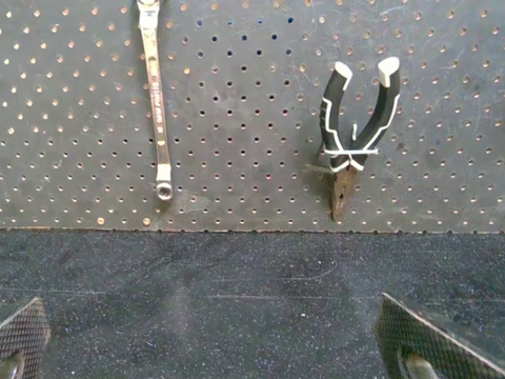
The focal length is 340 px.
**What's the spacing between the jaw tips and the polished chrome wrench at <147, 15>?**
0.265 metres.

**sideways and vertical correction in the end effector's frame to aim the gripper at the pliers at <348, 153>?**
0.113 metres to the right and 0.028 metres down.

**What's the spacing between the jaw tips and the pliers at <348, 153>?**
0.245 metres.

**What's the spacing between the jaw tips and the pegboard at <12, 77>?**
0.325 metres.

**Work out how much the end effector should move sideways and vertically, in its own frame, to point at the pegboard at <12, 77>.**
0.199 metres to the left and 0.026 metres up.

